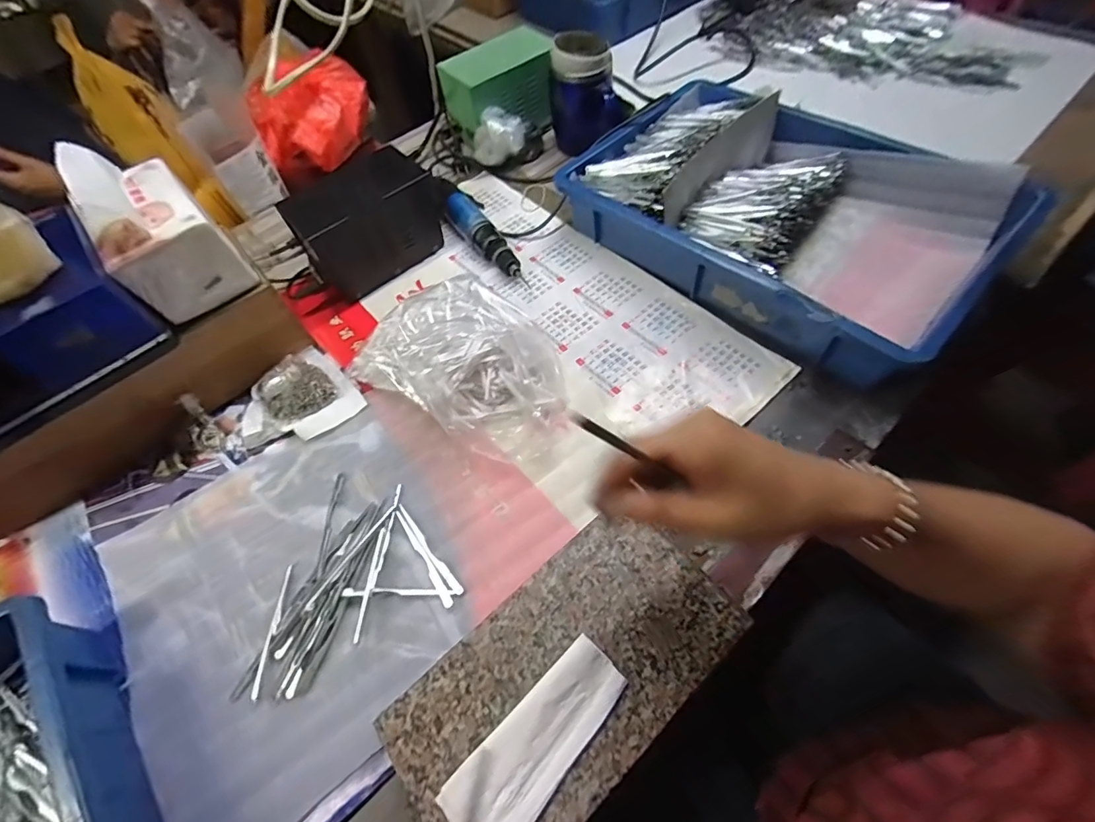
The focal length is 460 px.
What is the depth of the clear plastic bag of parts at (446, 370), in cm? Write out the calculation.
Edge pixels: (384, 317), (567, 423)
Actual span ≈ 20.9 cm
Apparent span = √((567 - 384)² + (423 - 317)²) = 211 px
Depth = focal length · actual span / apparent span = 460 · 20.9 / 211 = 45.6 cm
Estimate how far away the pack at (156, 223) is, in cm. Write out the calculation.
Edge pixels: (57, 142), (205, 313)
Actual span ≈ 21.1 cm
Apparent span = √((205 - 57)² + (313 - 142)²) = 226 px
Depth = focal length · actual span / apparent span = 460 · 21.1 / 226 = 42.9 cm
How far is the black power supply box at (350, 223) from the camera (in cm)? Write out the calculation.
Edge pixels: (307, 257), (435, 177)
Actual span ≈ 18.5 cm
Apparent span = √((435 - 307)² + (257 - 177)²) = 151 px
Depth = focal length · actual span / apparent span = 460 · 18.5 / 151 = 56.4 cm
